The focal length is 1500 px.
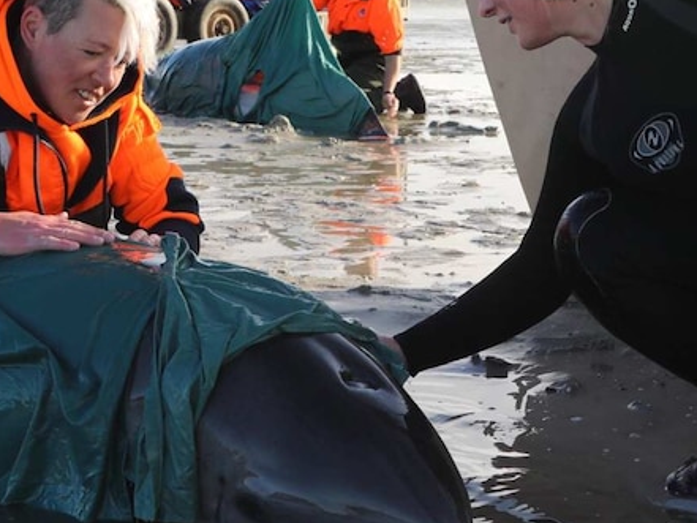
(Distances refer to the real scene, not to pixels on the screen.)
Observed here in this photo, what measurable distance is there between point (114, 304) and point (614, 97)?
1125mm

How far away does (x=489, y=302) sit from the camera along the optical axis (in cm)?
346

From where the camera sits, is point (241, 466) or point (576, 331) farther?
point (576, 331)

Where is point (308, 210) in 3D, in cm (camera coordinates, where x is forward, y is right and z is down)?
(691, -18, -23)

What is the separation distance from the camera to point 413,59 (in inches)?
837

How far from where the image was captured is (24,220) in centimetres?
322

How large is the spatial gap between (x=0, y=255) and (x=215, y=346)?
574 millimetres

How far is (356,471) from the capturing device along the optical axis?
2.82m

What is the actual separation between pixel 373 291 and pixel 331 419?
7.30ft

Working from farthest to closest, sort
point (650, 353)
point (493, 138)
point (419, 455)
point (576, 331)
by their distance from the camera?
1. point (493, 138)
2. point (576, 331)
3. point (650, 353)
4. point (419, 455)

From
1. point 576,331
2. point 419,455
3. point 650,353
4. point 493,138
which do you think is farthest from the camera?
point 493,138

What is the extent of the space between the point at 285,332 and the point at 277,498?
1.11 feet

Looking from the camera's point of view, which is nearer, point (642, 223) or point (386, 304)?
point (642, 223)

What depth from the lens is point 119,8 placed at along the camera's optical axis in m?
3.32

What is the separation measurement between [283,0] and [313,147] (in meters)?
1.69

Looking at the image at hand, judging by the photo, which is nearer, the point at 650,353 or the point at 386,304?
the point at 650,353

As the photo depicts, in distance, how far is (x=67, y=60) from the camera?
3327 mm

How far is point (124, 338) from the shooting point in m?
3.06

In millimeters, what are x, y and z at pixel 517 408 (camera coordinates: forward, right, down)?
(3934, 444, 386)

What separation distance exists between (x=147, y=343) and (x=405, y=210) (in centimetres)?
405

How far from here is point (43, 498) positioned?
314 centimetres

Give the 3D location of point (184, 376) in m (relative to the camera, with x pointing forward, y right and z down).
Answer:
(2.95, -0.32, 0.22)

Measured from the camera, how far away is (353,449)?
2.84m
